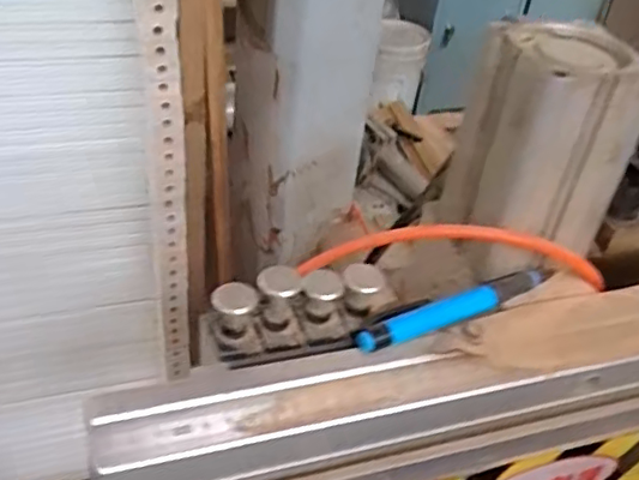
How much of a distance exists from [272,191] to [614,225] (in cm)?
45.2

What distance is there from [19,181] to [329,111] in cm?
39.7

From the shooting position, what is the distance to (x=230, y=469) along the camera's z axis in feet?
0.967

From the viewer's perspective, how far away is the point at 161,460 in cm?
27.6

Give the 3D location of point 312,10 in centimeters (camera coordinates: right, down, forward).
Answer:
(-0.8, -25.5, 75.8)

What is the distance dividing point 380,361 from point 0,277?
0.480 meters

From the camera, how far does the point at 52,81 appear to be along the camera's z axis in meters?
0.579

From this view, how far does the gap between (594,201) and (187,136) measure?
1.061 ft

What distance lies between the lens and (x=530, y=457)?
1.265 feet

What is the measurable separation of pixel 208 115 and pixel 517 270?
28.8 cm

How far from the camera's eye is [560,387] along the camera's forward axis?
0.343m

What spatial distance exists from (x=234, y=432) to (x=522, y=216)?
0.172 meters

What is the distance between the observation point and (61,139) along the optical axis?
606 mm

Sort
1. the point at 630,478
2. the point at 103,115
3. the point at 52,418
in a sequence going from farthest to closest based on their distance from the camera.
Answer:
the point at 52,418 > the point at 103,115 > the point at 630,478

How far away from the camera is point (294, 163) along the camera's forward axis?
936mm

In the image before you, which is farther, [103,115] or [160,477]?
[103,115]

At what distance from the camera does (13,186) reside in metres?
0.617

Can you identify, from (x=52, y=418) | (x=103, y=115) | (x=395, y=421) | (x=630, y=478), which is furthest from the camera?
(x=52, y=418)

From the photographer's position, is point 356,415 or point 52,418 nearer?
point 356,415

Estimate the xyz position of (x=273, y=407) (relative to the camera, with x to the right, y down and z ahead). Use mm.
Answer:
(-20, 72, 295)

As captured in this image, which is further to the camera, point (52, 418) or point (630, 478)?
point (52, 418)

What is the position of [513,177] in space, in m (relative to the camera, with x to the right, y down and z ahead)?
(0.094, -0.030, 0.330)

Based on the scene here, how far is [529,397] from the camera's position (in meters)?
0.341
